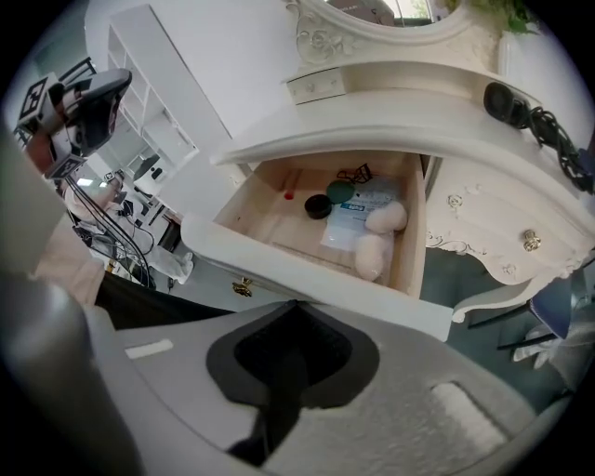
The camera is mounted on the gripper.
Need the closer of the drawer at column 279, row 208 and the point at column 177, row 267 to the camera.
drawer at column 279, row 208
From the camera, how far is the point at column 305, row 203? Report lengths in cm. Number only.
27.7
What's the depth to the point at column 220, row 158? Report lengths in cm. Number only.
29.6
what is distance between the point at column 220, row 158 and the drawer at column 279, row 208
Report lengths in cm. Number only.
19.5
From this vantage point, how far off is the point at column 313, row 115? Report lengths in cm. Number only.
22.7
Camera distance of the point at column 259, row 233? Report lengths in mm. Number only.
304
